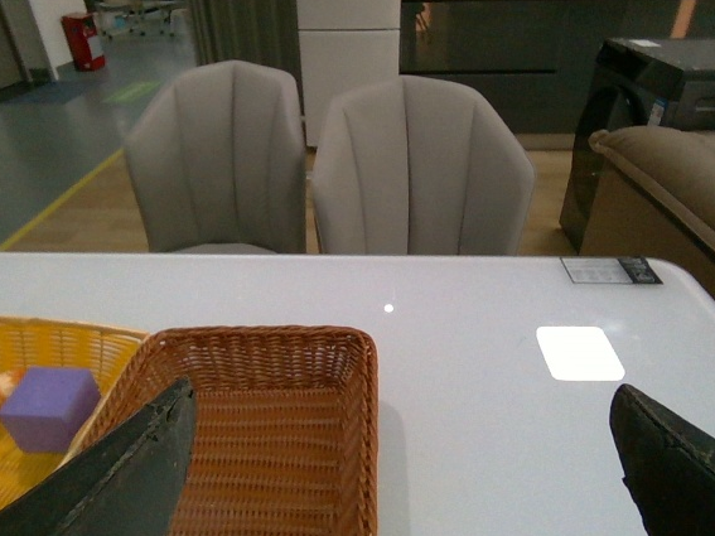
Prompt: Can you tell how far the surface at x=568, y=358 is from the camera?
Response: 62.1 cm

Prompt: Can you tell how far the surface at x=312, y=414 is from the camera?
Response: 51.1 cm

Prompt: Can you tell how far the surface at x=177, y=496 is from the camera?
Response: 9.0 cm

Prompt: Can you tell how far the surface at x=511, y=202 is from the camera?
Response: 103.8 cm

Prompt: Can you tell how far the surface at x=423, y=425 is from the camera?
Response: 51.4 cm

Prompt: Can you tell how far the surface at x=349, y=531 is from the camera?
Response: 37.2 cm

